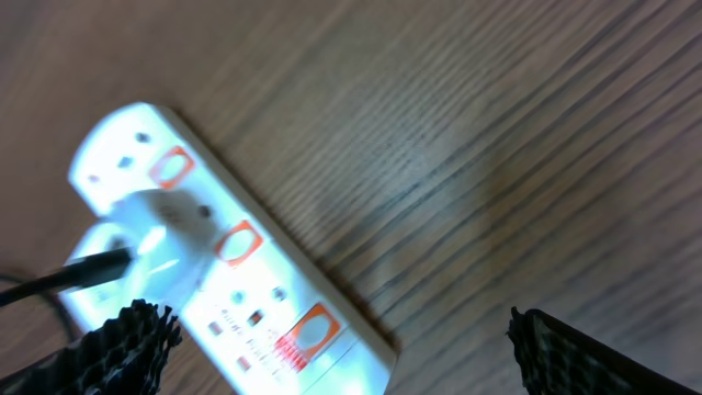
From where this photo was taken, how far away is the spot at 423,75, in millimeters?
About 167 mm.
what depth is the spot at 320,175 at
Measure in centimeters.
About 18 cm.
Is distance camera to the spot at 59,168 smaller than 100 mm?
No.
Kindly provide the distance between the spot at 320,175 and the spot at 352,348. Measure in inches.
About 3 in.
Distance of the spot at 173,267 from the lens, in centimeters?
About 15 cm.
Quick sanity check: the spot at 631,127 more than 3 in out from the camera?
Yes.
